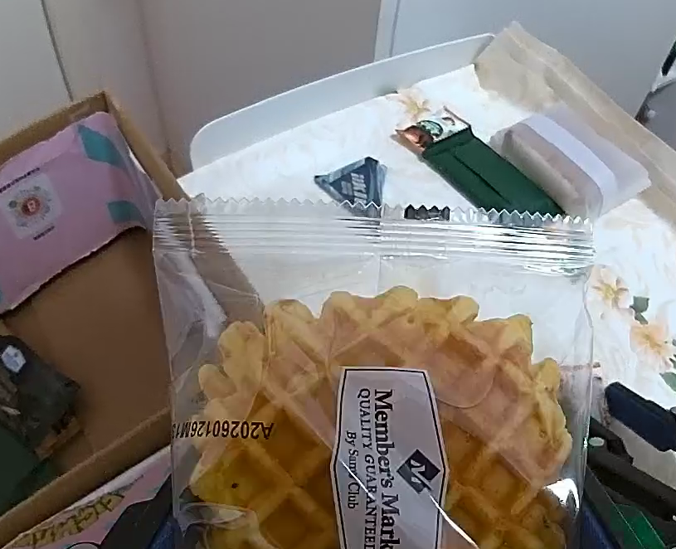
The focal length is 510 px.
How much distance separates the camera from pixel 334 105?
1.153 ft

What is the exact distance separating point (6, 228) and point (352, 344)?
216mm

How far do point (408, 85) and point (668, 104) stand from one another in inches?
48.63

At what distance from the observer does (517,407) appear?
0.308 feet

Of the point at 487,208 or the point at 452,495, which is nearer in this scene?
the point at 452,495

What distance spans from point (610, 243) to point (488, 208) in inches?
3.50

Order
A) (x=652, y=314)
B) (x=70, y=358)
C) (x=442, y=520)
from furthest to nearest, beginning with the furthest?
(x=652, y=314)
(x=70, y=358)
(x=442, y=520)

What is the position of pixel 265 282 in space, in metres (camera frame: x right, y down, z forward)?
(-0.015, 0.002, 0.109)

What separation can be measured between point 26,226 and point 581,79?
1.242ft

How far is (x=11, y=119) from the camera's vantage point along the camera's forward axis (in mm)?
917

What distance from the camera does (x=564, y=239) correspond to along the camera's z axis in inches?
4.54

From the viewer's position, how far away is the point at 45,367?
225 millimetres

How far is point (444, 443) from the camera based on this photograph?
9.1 centimetres

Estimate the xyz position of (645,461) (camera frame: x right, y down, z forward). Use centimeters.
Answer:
(16.2, 9.7, 22.1)

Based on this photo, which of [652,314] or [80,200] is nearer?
[80,200]

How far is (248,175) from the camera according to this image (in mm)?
321

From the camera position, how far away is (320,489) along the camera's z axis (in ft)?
0.289
